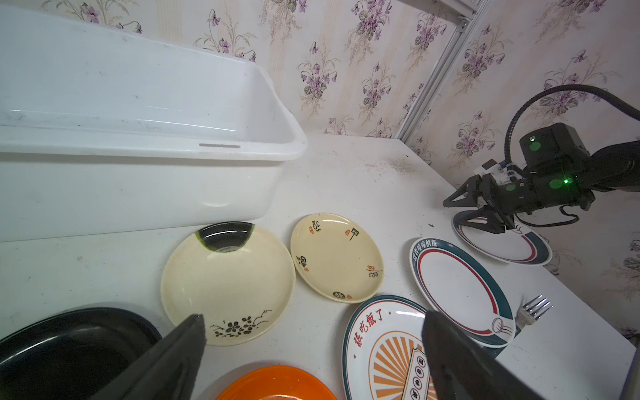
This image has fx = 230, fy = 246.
Tell me the sideways distance I'd have to cover to line up with the black plate at (65, 356).
Answer:
Left by 20.8 centimetres.
How far in front of the tool tip does the black plate at (65, 356) sit along the gripper's axis, ignoring sideways offset?
Answer:
~5.3 centimetres.
